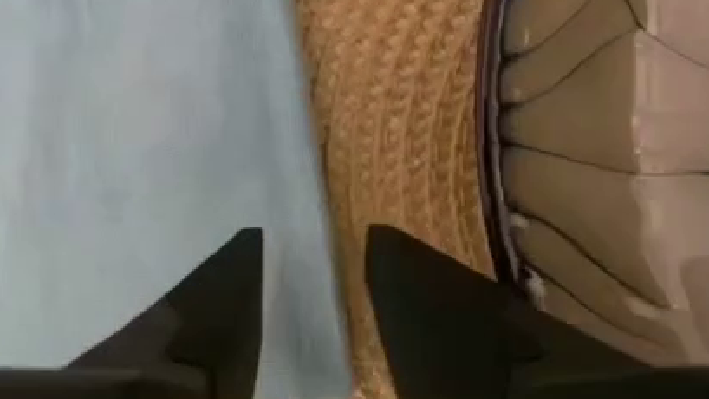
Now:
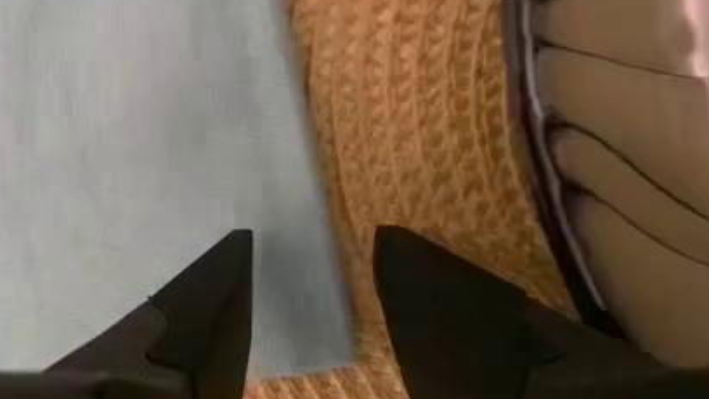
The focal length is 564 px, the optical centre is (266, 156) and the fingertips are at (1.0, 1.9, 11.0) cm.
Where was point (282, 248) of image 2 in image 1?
[291, 287]
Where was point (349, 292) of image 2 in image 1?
[348, 326]
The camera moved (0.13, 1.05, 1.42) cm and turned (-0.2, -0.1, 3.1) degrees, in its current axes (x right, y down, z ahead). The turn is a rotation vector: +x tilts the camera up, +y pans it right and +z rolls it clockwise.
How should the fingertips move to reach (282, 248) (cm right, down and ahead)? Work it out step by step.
In image 1: (291, 287)
Lens distortion: small
Corrected for the turn = (291, 287) rotated by (0.2, 0.1, -3.1) degrees = (299, 283)
Disparity in y = 283 - 248 = 35 px
Pixels from centre = 283 - 156 = 127 px
Depth = (focal length * move down - pixels from centre * move ahead) / disparity = (564 * 1.05 - 127 * 1.42) / 35 = (592.2 - 180.34) / 35 = 411.86 / 35 = 11.8 cm
Right of the camera = (x - centre x) * depth / focal length = (282 - 266) * 11.8 / 564 = 0.3 cm
Down from the camera = (y - centre y) * depth / focal length = (248 - 156) * 11.8 / 564 = 1.9 cm
From the fingertips = (right, down, depth) - fingertips = (0.3, 1.9, 11.8) - (1.0, 1.9, 11.0) = (-0.7, 0.0, 0.8) cm
Would the fingertips close on that exact spot? maybe
